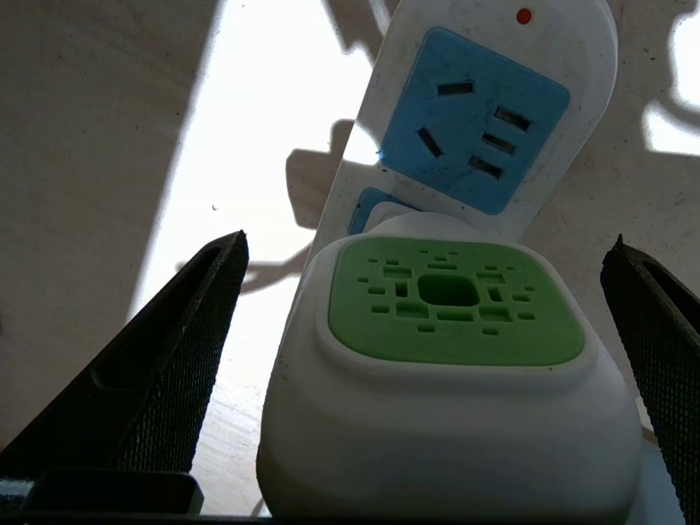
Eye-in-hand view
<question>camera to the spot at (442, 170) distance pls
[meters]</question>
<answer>0.129 meters</answer>
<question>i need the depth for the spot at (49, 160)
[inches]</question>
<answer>7.8 inches</answer>
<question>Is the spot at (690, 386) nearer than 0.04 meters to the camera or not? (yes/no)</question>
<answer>no</answer>
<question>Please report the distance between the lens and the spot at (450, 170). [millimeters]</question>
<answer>128 millimeters</answer>
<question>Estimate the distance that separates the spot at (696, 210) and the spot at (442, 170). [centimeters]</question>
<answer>7.4 centimeters</answer>
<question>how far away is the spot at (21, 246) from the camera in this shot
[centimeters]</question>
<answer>23.5 centimeters</answer>
